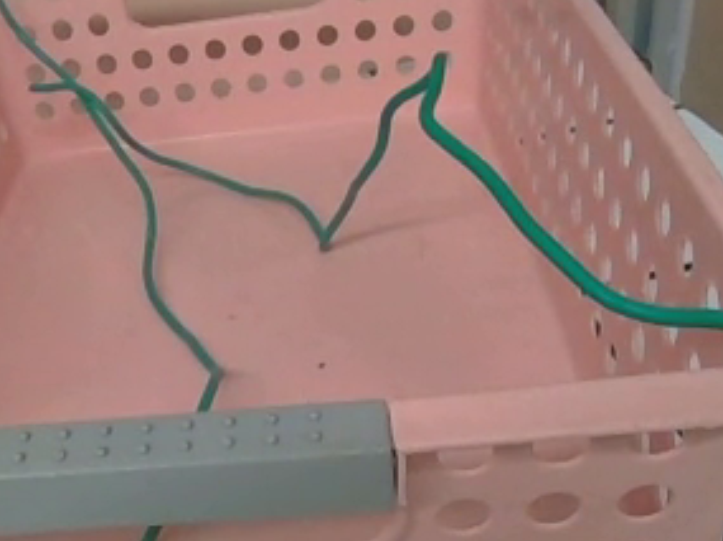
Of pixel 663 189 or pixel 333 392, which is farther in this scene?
pixel 333 392

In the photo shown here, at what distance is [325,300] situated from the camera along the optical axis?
312mm

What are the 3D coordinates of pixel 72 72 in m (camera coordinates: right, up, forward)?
(-0.116, 0.079, 0.402)

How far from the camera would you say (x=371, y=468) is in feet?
0.474

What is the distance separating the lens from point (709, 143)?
39.3cm

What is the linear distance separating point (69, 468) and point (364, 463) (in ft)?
0.143

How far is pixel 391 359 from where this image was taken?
0.286m

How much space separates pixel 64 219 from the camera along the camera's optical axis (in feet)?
1.202

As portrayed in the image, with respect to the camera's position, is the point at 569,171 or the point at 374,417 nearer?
the point at 374,417

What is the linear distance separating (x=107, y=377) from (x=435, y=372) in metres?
0.094

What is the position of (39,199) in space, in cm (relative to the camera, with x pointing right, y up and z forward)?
(-12.4, 2.8, 38.0)

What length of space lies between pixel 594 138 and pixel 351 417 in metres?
0.143

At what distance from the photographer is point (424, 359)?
285 millimetres

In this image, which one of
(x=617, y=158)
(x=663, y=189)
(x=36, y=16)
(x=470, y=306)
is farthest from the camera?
(x=36, y=16)

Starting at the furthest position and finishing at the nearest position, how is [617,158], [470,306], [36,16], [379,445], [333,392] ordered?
[36,16]
[470,306]
[333,392]
[617,158]
[379,445]

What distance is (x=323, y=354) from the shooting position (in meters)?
0.290

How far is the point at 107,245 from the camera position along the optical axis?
349mm

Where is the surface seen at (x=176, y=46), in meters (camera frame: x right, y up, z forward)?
(-0.074, 0.087, 0.402)

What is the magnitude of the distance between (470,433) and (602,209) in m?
0.129

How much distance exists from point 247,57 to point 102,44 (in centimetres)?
5.7

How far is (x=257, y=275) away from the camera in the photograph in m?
0.328

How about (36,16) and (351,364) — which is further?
(36,16)

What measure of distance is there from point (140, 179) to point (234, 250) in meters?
0.043
